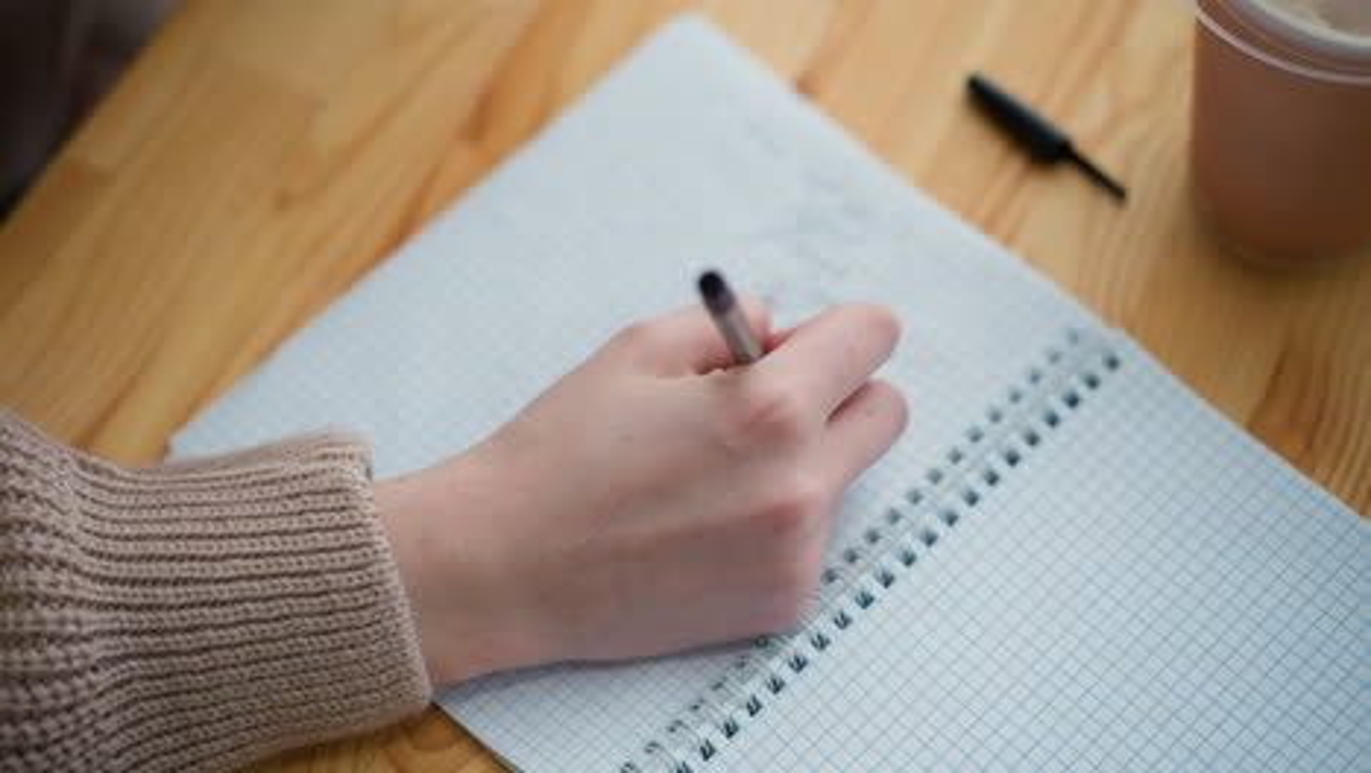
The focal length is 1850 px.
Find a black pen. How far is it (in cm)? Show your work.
Pixel: (730, 317)
Endpoints: (704, 273), (754, 361)
Span in the image = √((754 − 704)² + (361 − 273)²) = 101 px
True span ≈ 2.6 cm
Depth = focal length × true span ÷ span in the image = 1850 × 2.6 ÷ 101 = 47.6 cm
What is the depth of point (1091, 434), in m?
0.53
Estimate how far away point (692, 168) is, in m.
0.58
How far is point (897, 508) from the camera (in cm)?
52.8
